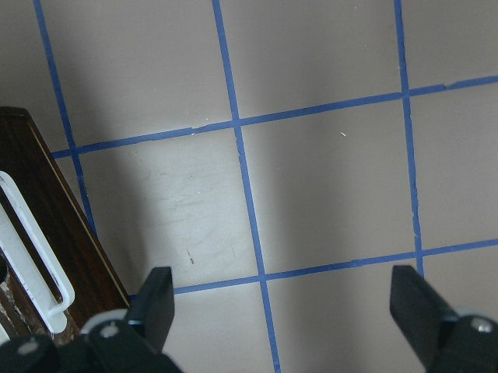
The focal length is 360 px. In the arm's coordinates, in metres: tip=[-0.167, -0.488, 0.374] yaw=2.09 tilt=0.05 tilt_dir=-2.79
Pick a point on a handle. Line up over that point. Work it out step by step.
Handle: pixel (50, 310)
Going straight down, the gripper lands at: (267, 173)
Offset right in the picture ≈ -0.232 m
Offset up in the picture ≈ -0.124 m
Picture right, in the arm's axes = (cos(yaw), sin(yaw)) = (cos(2.09), sin(2.09)) = (-0.496, 0.868)
Picture up, in the arm's axes = (-sin(yaw), cos(yaw)) = (-0.868, -0.496)
Move = offset right * picture right + offset up * picture up = -0.232 * (-0.496, 0.868) + (-0.124) * (-0.868, -0.496) = (0.223, -0.140) m
Target = tip + move = (-0.167, -0.488) + (0.223, -0.140) = (0.056, -0.628) m
Length of the move = sqrt(0.223^2 + (-0.140)^2) = 0.263 m
Lined up before the move (within 0.02 m)? 0.263 >= 0.02, so no
